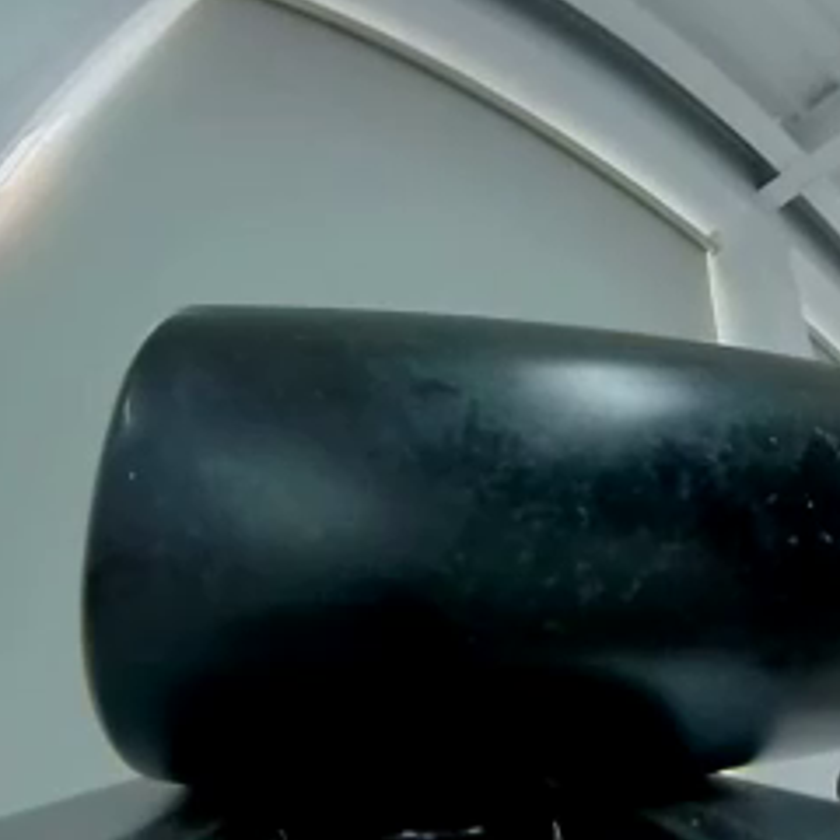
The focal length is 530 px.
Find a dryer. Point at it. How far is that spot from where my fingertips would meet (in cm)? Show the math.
Where the fingertips would meet: pixel (474, 736), depth ≈ 11.0 cm
Dryer: pixel (509, 544), depth ≈ 7.2 cm
Forward = object depth - fingertip depth = 7.2 - 11.0 = -3.8 cm
Right of the fingertips ≈ 0.2 cm
Down from the fingertips ≈ -4.6 cm
Total distance = sqrt(forward^2 + right^2 + down^2) = sqrt((-3.8)^2 + 0.2^2 + (-4.6)^2) = 6.0 cm
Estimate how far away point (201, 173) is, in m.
0.782
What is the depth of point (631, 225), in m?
1.338
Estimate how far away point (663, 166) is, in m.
1.310
